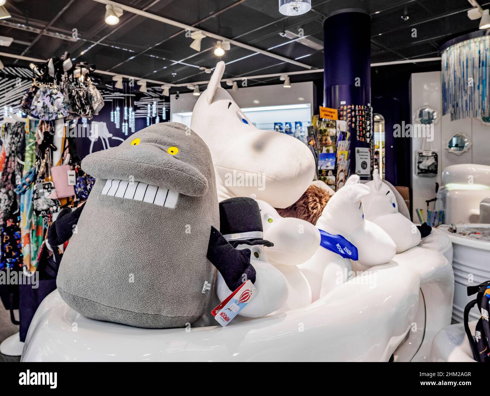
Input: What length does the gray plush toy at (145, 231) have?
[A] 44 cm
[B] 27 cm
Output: A
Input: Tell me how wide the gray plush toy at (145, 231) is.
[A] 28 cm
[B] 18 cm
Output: A
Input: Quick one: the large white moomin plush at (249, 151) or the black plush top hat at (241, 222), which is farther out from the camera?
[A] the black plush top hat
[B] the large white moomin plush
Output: B
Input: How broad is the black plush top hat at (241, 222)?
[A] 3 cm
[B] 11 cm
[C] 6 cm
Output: B
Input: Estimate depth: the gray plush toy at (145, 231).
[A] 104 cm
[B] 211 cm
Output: A
